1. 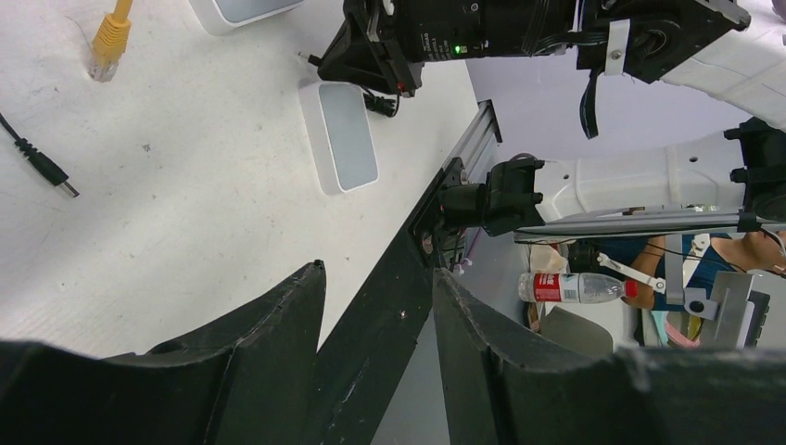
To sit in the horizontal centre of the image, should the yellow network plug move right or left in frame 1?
right
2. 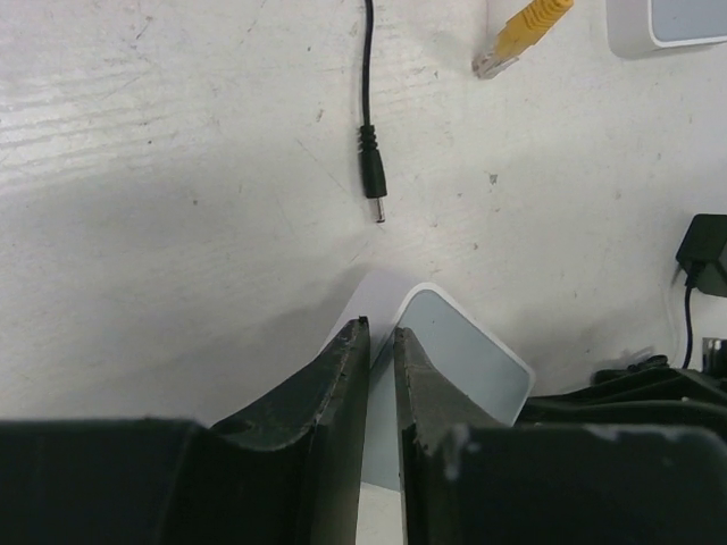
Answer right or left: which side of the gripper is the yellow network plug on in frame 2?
right
